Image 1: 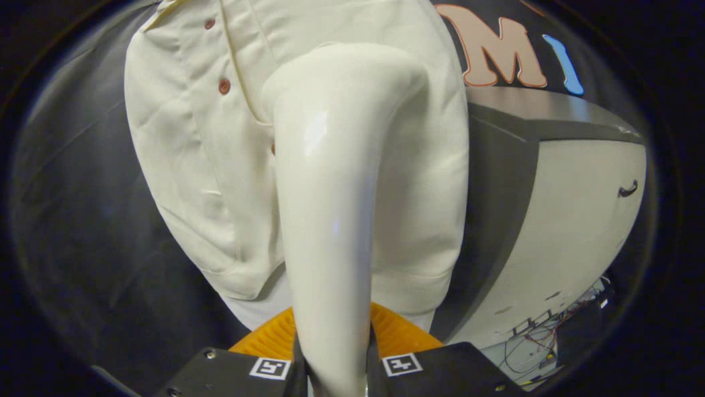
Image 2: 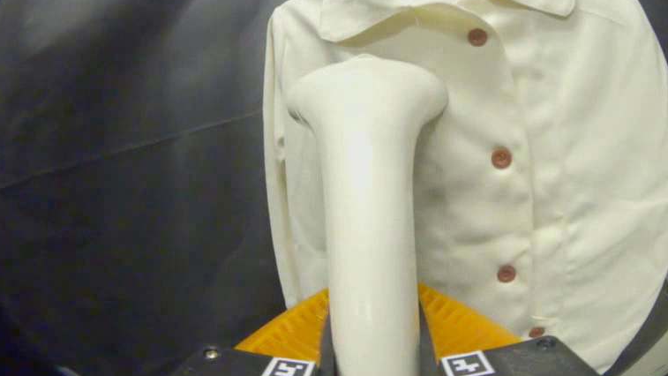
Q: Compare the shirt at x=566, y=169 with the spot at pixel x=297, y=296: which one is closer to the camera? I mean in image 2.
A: the shirt at x=566, y=169
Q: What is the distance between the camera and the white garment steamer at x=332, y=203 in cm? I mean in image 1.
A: 7 cm
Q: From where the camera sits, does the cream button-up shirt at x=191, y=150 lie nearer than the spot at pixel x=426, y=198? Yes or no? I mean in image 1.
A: no
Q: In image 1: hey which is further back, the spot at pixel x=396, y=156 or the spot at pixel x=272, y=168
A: the spot at pixel x=272, y=168
